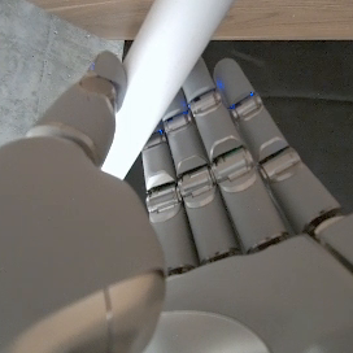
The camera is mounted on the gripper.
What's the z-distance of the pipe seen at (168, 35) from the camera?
10.7 cm
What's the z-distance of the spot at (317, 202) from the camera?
9.3 cm
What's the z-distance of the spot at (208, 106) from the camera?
12.4 cm
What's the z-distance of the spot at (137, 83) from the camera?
11.6 cm
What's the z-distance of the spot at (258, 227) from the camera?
9.6 cm
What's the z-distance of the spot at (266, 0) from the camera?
39.4 cm
